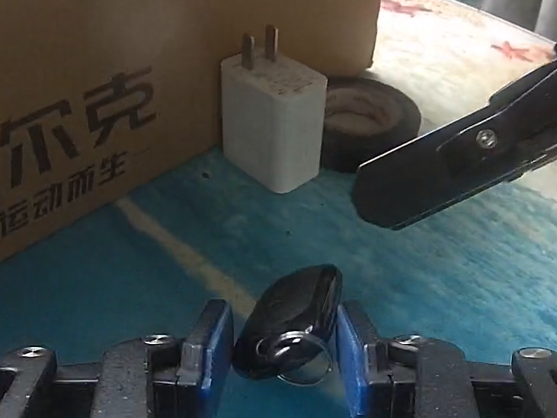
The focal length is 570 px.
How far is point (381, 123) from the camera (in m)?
0.25
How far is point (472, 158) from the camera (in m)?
0.12
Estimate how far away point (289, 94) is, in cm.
20.6
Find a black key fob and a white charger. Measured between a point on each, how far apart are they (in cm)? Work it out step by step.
Black key fob: at (289, 319), depth: about 13.6 cm
White charger: at (273, 121), depth: about 21.3 cm
Difference across the image: about 5.6 cm
Depth difference = 21.3 - 13.6 = 7.7 cm
Total distance = sqrt(difference across the image^2 + depth difference^2) = sqrt(5.6^2 + 7.7^2) = 9.5 cm
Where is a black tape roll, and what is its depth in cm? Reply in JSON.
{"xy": [368, 125], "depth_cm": 25.0}
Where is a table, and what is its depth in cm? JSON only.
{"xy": [551, 274], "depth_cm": 19.9}
